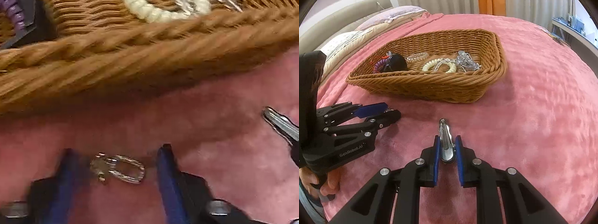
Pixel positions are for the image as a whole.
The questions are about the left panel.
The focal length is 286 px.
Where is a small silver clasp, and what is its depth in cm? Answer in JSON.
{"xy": [119, 167], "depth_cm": 12.1}
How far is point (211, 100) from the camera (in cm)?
14.6
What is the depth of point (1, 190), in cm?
11.1
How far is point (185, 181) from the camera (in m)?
0.093
